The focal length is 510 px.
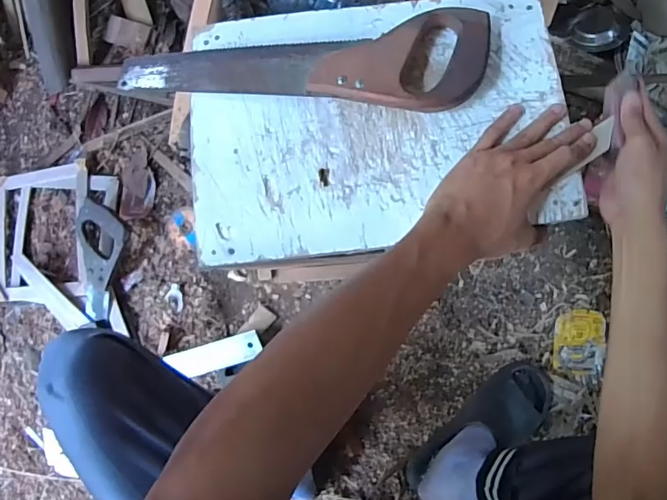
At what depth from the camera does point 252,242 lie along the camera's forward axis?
1.400 ft

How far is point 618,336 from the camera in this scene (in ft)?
1.114

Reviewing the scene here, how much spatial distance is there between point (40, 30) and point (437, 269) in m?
0.873

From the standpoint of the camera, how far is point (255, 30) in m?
0.441

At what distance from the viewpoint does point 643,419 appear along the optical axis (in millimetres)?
304

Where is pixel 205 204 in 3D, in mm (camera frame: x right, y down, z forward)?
(-112, -37, 430)

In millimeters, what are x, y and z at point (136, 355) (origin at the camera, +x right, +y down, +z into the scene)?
(-165, 91, 391)

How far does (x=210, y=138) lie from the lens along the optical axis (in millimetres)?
435

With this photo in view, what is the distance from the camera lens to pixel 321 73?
1.349 ft

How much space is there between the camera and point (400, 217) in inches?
16.70

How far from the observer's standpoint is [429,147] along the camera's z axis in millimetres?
424

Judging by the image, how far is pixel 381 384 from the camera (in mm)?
764

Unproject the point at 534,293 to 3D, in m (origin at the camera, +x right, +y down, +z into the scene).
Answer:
(0.310, 0.073, 0.743)
